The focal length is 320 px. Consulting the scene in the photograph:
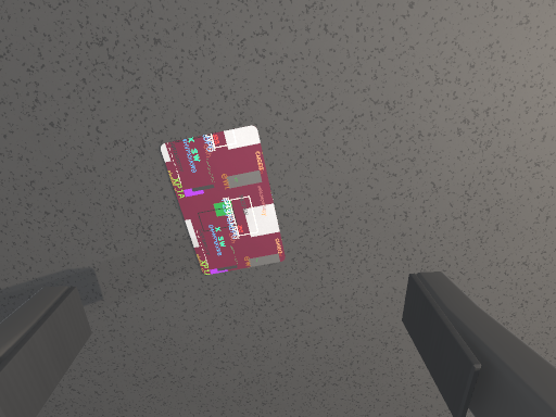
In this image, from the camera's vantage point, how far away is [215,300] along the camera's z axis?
0.22m

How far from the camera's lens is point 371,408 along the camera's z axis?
26.0 cm

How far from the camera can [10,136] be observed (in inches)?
6.79

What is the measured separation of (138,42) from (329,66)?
94 mm

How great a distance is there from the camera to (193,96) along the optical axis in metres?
0.17

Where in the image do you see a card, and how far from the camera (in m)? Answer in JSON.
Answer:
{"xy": [226, 199], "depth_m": 0.188}

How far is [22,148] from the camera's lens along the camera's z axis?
17.5 centimetres

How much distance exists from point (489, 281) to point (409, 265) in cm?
5.7

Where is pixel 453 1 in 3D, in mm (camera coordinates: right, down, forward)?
(83, -98, 152)

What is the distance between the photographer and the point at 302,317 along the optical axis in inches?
8.78

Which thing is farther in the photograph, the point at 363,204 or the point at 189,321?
the point at 189,321

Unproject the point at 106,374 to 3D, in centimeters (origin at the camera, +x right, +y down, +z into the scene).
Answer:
(-12.7, 12.3, 24.0)

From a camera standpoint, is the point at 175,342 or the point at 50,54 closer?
the point at 50,54

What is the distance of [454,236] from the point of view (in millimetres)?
201

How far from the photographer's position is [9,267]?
0.668ft

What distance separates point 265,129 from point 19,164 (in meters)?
0.14

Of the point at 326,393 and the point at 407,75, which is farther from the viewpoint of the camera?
the point at 326,393

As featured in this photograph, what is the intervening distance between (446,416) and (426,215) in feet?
0.61
